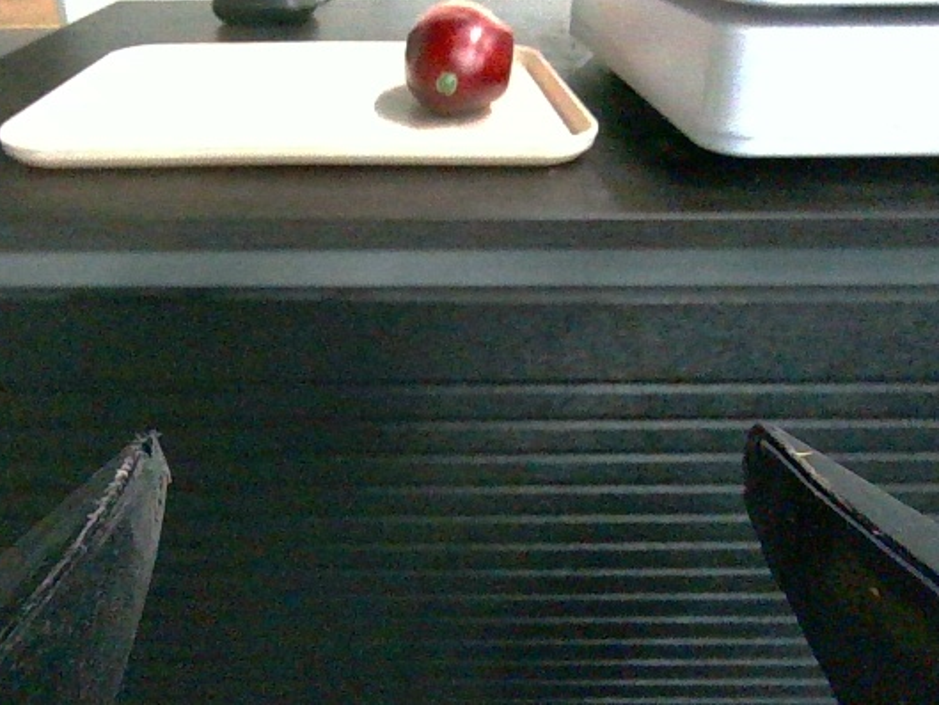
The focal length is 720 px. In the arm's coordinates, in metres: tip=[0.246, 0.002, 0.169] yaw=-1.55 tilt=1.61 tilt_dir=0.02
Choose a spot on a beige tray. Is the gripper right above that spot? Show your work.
Beige tray: at (128, 114)
Where the gripper would land: (435, 702)
Error right in the picture ≈ -0.160 m
Error up in the picture ≈ 0.345 m
Picture right, in the arm's axes = (cos(yaw), sin(yaw)) = (cos(-1.55), sin(-1.55)) = (0.021, -1.000)
Picture up, in the arm's axes = (-sin(yaw), cos(yaw)) = (1.000, 0.021)
Move = error right · picture right + error up · picture up = -0.160 · (0.021, -1.000) + 0.345 · (1.000, 0.021) = (0.342, 0.167) m
Target = tip + move = (0.246, 0.002) + (0.342, 0.167) = (0.588, 0.169) m
Length of the move = √(0.342² + 0.167²) = 0.381 m
Lined up (within 0.02 m)? 0.381 ≥ 0.02, so no
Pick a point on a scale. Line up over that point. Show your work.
Scale: at (780, 39)
Where the gripper would land: (435, 702)
Error right in the picture ≈ 0.153 m
Error up in the picture ≈ 0.227 m
Picture right, in the arm's axes = (cos(yaw), sin(yaw)) = (cos(-1.55), sin(-1.55)) = (0.021, -1.000)
Picture up, in the arm's axes = (-sin(yaw), cos(yaw)) = (1.000, 0.021)
Move = error right · picture right + error up · picture up = 0.153 · (0.021, -1.000) + 0.227 · (1.000, 0.021) = (0.230, -0.148) m
Target = tip + move = (0.246, 0.002) + (0.230, -0.148) = (0.476, -0.146) m
Length of the move = √(0.230² + (-0.148)²) = 0.274 m
Lined up before moving (within 0.02 m)? 0.274 ≥ 0.02, so no
